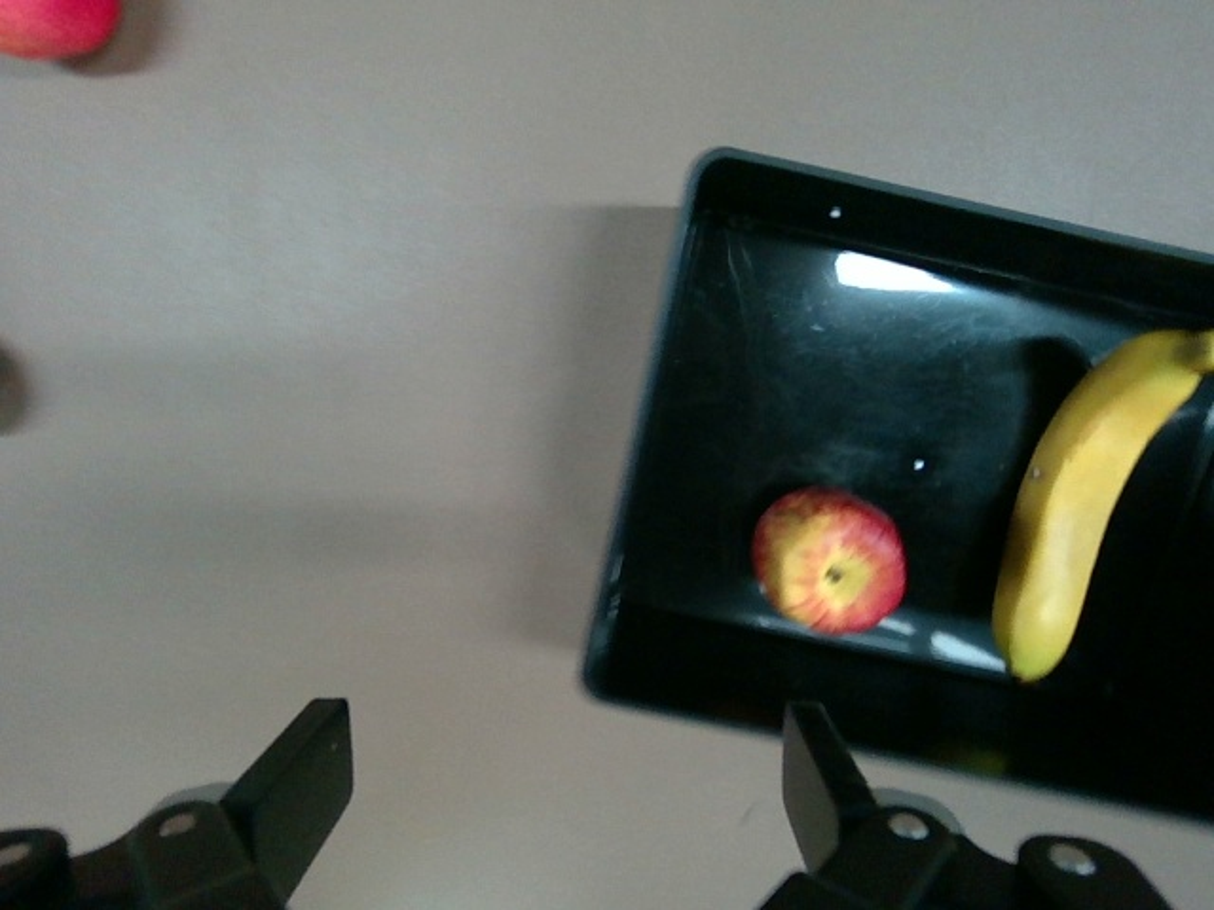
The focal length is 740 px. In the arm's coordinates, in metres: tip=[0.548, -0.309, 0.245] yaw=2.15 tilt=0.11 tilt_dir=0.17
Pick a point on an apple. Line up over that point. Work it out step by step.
Apple: pixel (827, 554)
Spot straight below the gripper: (604, 539)
Error right in the image ≈ 0.104 m
Error up in the image ≈ -0.018 m
Image right, in the arm's axes = (cos(yaw), sin(yaw)) = (cos(2.15), sin(2.15)) = (-0.547, 0.837)
Image up, in the arm's axes = (-sin(yaw), cos(yaw)) = (-0.837, -0.547)
Move = error right × image right + error up × image up = 0.104 × (-0.547, 0.837) + (-0.018) × (-0.837, -0.547) = (-0.042, 0.097) m
Target = tip + move = (0.548, -0.309) + (-0.042, 0.097) = (0.506, -0.212) m
Length of the move = √((-0.042)² + 0.097²) = 0.106 m
Lined up before moving (within 0.02 m)? 0.106 ≥ 0.02, so no
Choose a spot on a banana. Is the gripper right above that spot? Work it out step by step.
Banana: pixel (1089, 450)
Spot straight below the gripper: (604, 539)
Error right in the image ≈ 0.234 m
Error up in the image ≈ 0.026 m
Image right, in the arm's axes = (cos(yaw), sin(yaw)) = (cos(2.15), sin(2.15)) = (-0.547, 0.837)
Image up, in the arm's axes = (-sin(yaw), cos(yaw)) = (-0.837, -0.547)
Move = error right × image right + error up × image up = 0.234 × (-0.547, 0.837) + 0.026 × (-0.837, -0.547) = (-0.150, 0.182) m
Target = tip + move = (0.548, -0.309) + (-0.150, 0.182) = (0.398, -0.127) m
Length of the move = √((-0.150)² + 0.182²) = 0.236 m
Lined up (within 0.02 m)? 0.236 ≥ 0.02, so no
